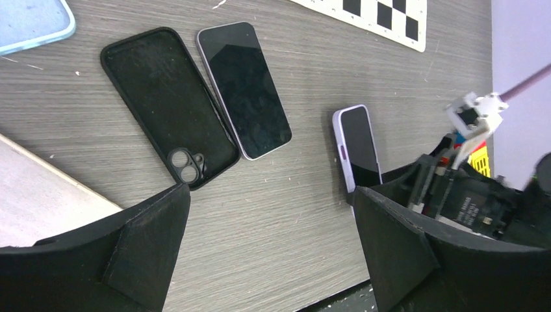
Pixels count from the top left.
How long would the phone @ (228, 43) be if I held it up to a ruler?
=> 146 millimetres
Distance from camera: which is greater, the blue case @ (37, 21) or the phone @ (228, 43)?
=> the phone
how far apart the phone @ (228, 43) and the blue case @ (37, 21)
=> 161 millimetres
